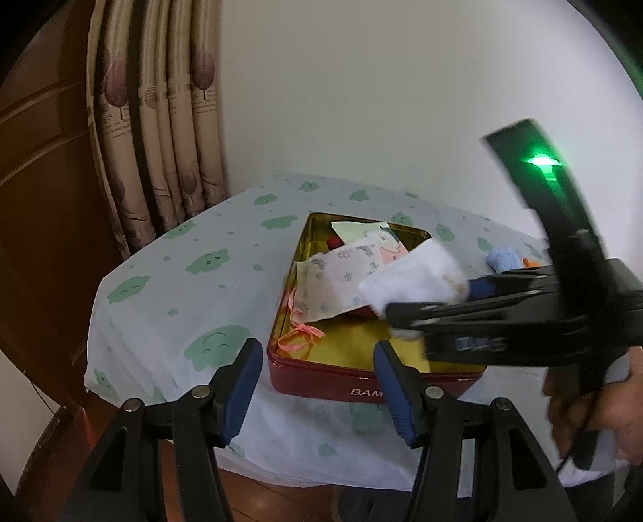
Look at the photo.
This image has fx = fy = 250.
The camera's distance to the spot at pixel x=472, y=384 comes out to 0.159 meters.
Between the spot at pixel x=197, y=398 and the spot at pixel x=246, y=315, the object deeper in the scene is the spot at pixel x=246, y=315.
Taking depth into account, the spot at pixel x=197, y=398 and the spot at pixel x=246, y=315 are 0.182 meters apart.
